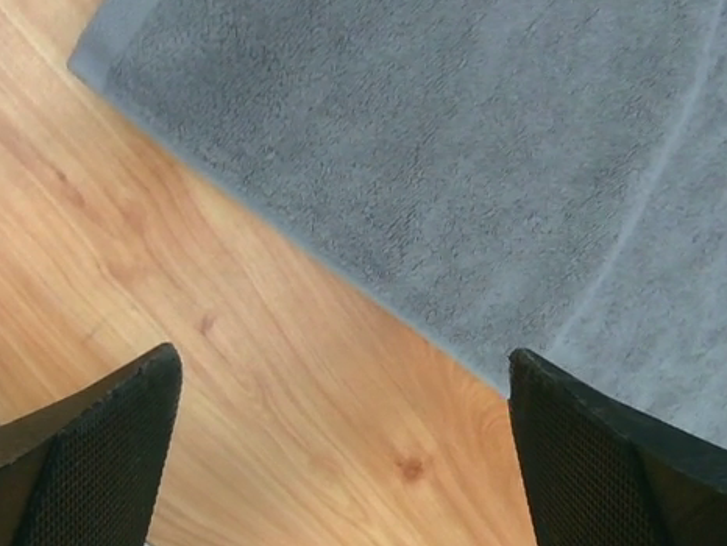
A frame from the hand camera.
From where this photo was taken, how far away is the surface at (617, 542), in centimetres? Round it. 9cm.
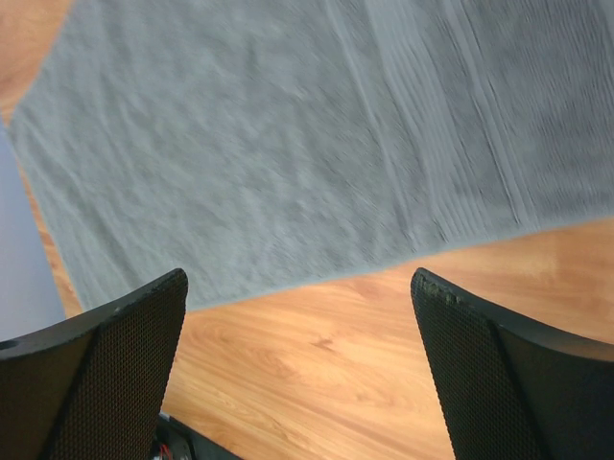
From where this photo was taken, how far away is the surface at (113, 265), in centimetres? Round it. 51cm.
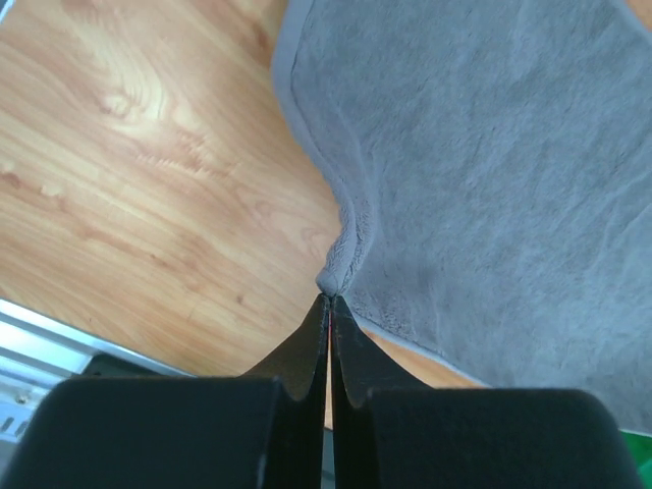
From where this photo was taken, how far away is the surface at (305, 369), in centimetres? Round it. 8cm.
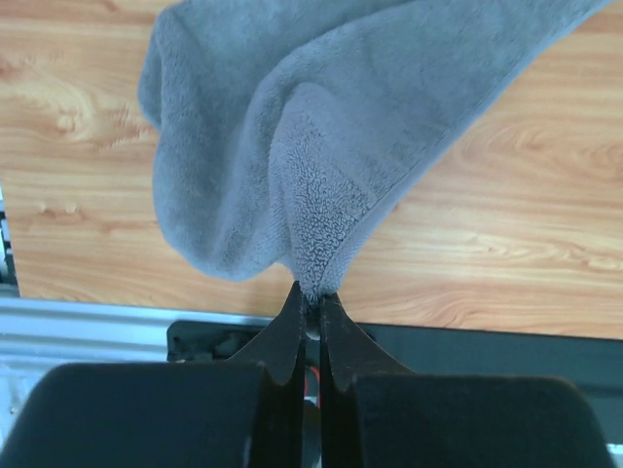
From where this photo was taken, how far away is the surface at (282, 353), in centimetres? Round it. 8cm.
